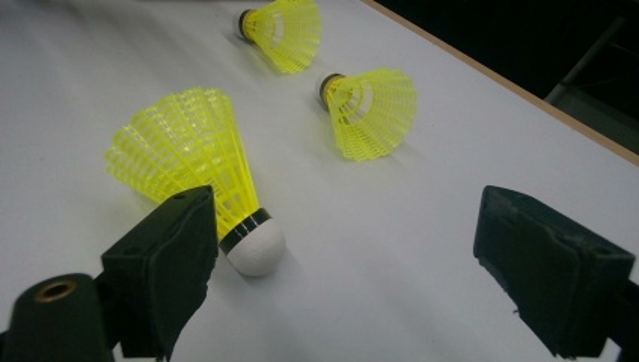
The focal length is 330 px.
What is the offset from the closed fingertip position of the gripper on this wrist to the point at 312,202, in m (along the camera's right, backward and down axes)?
(-0.012, -0.080, 0.004)

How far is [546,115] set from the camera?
0.370 metres

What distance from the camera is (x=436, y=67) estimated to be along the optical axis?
388 millimetres

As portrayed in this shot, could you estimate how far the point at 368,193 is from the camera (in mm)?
210

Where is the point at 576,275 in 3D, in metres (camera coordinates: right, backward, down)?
(0.049, -0.062, 0.018)

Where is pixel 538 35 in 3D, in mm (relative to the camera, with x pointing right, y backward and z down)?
(949, -1394, -630)

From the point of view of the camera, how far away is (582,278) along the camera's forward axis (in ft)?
0.201

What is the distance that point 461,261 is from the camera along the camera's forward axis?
190 millimetres

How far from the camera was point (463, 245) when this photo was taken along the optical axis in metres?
0.199

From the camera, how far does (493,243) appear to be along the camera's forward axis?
8.5cm

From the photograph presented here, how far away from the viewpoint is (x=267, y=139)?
0.729 ft

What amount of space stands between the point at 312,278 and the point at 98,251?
0.097m

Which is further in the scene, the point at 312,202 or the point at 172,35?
the point at 172,35

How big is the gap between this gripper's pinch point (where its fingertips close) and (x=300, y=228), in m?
0.070

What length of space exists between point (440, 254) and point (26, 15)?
34.5 centimetres

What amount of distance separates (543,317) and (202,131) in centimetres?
13.3

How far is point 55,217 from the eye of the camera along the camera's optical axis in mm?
149

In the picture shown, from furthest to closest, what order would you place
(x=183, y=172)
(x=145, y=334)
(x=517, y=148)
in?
1. (x=517, y=148)
2. (x=183, y=172)
3. (x=145, y=334)

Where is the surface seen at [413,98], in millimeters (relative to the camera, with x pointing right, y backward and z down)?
(65, -221, -56)

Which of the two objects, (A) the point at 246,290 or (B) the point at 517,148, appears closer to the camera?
(A) the point at 246,290

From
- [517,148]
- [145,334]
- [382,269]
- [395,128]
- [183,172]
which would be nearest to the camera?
[145,334]

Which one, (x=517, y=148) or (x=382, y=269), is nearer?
(x=382, y=269)

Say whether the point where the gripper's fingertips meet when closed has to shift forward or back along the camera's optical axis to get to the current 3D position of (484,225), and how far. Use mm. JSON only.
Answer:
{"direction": "back", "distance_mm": 24}

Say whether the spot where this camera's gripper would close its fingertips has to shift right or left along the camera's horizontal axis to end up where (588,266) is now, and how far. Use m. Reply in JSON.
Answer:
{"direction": "right", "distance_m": 0.041}

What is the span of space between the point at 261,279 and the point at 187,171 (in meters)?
0.059

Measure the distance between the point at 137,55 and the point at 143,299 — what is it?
0.251 metres

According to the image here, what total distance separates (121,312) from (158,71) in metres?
0.228
